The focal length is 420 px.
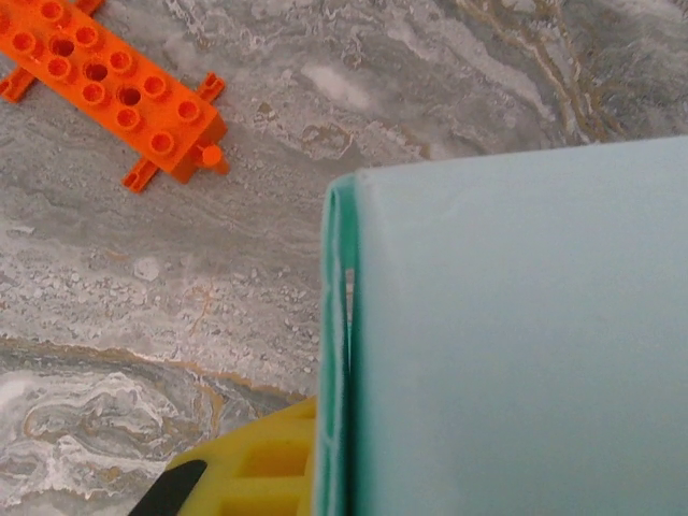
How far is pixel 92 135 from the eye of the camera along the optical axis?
18.0 centimetres

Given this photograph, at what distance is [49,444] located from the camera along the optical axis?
169mm

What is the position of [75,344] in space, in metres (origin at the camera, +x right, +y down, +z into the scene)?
(-0.113, 0.036, 0.173)

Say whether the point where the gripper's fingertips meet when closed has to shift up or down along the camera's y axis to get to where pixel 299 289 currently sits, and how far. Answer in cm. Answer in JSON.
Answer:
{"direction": "up", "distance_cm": 2.2}

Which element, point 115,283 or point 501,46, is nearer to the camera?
point 115,283

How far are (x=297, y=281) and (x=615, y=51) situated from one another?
0.614 feet

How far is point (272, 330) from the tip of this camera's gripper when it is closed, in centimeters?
9.3

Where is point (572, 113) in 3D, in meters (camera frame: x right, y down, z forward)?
(0.105, -0.068, 0.197)

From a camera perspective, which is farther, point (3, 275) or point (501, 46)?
point (501, 46)

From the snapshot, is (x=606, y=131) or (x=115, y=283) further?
(x=606, y=131)

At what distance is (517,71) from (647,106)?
6.6 cm

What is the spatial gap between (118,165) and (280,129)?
71 mm

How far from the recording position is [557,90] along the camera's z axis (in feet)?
0.646

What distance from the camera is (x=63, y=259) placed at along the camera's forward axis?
17.5 cm

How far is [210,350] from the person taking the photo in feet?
0.580

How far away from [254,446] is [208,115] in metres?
0.136

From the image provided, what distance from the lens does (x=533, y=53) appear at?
19.7 cm

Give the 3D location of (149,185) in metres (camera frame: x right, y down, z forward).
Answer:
(-0.085, -0.031, 0.180)

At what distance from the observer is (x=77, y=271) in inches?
6.89

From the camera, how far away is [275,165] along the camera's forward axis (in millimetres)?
185

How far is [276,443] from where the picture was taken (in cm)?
7.1

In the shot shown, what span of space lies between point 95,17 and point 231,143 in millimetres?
82

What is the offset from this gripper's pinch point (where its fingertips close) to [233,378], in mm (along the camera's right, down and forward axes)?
(-50, 15, 84)

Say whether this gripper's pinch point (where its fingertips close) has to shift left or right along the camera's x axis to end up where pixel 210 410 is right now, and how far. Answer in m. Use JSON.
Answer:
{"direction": "left", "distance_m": 0.059}

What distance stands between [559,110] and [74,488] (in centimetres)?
26.7
